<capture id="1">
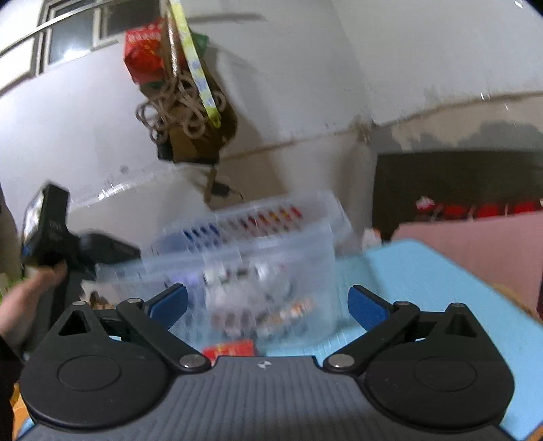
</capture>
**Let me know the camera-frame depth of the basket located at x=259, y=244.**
I'd estimate 7 inches.

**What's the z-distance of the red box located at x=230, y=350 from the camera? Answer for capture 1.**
Roughly 9 inches from the viewpoint.

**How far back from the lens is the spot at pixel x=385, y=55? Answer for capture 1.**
34 inches, roughly.

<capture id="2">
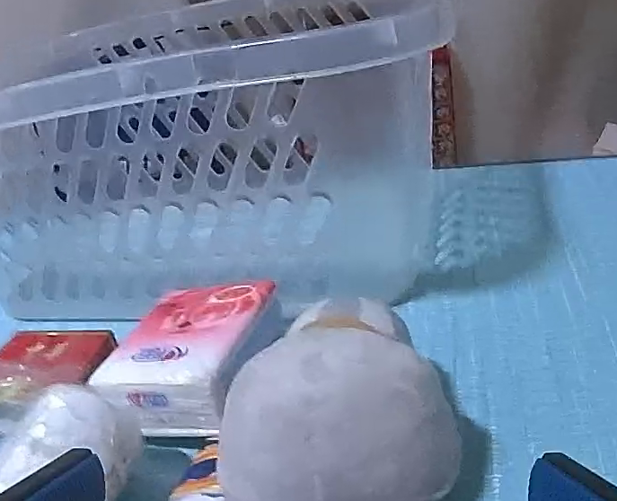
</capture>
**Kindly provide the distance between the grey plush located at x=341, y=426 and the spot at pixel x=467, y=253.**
roughly 7 inches

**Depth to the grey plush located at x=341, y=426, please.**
6 inches.

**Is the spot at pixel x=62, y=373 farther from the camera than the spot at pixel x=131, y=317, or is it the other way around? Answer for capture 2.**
The spot at pixel x=131, y=317 is further away.

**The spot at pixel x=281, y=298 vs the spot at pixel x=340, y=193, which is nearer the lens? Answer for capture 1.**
The spot at pixel x=281, y=298 sits closer.

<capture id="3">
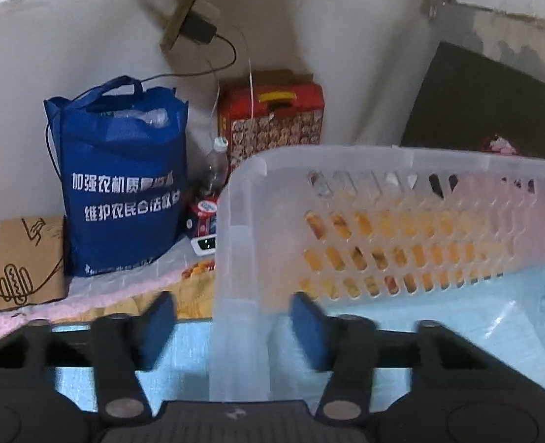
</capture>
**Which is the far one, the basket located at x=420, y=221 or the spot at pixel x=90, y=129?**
Looks like the spot at pixel x=90, y=129.

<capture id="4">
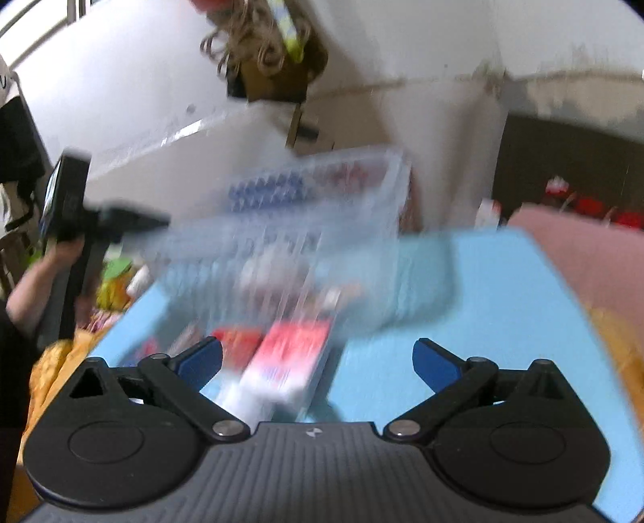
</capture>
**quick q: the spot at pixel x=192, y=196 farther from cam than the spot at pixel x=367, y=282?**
yes

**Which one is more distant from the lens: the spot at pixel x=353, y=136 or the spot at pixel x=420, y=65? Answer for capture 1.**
I think the spot at pixel x=353, y=136.

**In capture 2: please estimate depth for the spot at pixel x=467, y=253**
Depth: 13 inches.

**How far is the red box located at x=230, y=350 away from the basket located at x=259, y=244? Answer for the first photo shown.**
Roughly 5 inches in a straight line.

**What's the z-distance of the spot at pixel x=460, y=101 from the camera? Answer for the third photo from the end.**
Estimated at 44 inches.

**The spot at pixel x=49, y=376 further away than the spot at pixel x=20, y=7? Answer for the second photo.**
no

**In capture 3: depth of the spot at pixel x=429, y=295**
Looks like 10 inches.

